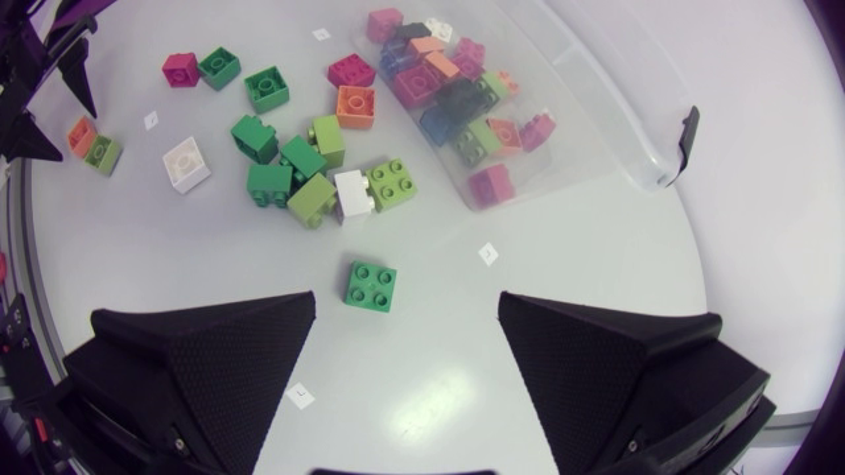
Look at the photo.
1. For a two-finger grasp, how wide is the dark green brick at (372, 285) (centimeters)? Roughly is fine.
The dark green brick at (372, 285): about 3cm.
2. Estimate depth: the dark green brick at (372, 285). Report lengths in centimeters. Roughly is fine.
Roughly 20cm from the viewpoint.
